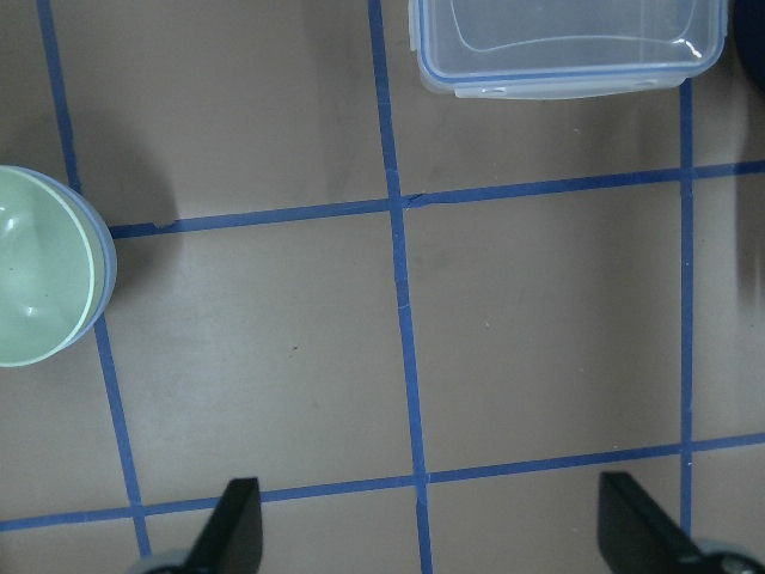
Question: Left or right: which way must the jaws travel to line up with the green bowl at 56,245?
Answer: For the green bowl at 56,245, it's left.

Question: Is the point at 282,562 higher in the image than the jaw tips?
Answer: No.

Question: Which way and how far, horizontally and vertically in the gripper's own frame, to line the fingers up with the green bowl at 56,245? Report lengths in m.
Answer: You'd move 0.267m to the left and 0.063m up.

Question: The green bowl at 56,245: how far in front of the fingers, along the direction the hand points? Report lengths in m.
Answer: Close to 0.271m.

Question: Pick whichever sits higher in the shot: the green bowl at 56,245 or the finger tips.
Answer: In the shot, the green bowl at 56,245 appears higher than the finger tips.

